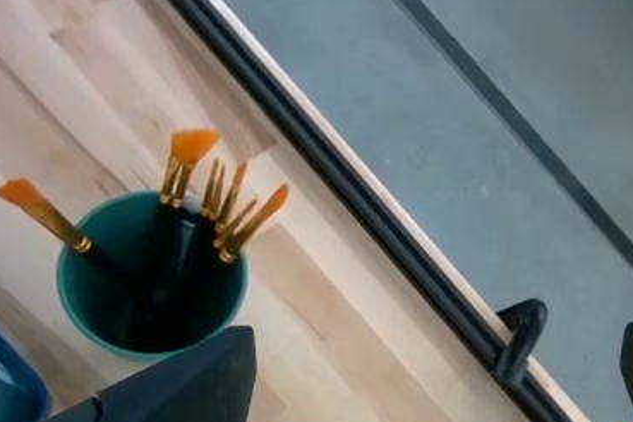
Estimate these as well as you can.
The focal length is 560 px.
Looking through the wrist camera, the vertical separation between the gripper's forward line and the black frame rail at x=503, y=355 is 18.0cm down.
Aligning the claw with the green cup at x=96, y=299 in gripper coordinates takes 17.1cm to the left and 6.8cm down.
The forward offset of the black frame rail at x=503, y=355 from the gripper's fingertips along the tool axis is 30.4cm.
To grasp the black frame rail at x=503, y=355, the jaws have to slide right.
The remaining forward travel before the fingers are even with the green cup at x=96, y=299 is 17.1cm.
